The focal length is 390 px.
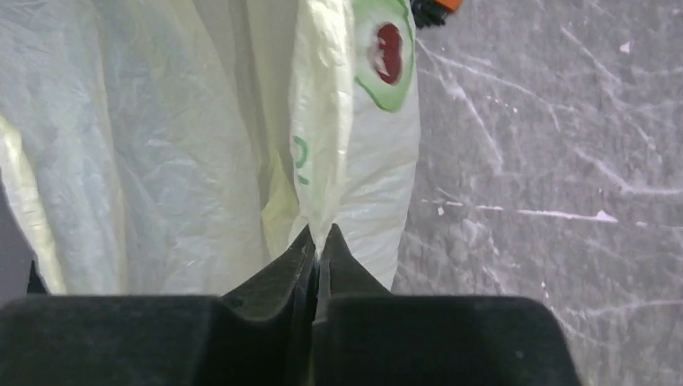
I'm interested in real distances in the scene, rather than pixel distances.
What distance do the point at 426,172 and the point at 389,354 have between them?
364mm

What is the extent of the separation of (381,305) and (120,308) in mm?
23

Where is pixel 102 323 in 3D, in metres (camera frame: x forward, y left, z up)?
(0.032, 0.020, -0.011)

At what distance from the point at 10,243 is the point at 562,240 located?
1.742ft

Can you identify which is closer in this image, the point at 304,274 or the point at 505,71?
the point at 304,274

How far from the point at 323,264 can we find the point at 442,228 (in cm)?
29.8

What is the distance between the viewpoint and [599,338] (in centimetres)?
37.9

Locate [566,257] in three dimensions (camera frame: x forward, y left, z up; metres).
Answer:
(0.383, -0.220, -0.063)

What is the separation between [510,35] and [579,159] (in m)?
0.144

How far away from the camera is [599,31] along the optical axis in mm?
400

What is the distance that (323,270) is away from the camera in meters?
0.097

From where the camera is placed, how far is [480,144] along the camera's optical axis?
0.388 meters

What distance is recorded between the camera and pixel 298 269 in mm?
98

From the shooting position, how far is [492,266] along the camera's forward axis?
1.248 feet

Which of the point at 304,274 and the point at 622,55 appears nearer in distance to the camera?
the point at 304,274

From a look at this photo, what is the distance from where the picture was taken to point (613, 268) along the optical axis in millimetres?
384

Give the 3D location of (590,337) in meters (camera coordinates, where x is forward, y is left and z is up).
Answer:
(0.378, -0.240, -0.140)

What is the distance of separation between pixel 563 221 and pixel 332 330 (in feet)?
1.364

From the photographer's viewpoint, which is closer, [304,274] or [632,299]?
[304,274]

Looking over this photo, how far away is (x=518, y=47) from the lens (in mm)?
396

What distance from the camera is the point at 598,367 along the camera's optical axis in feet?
1.236
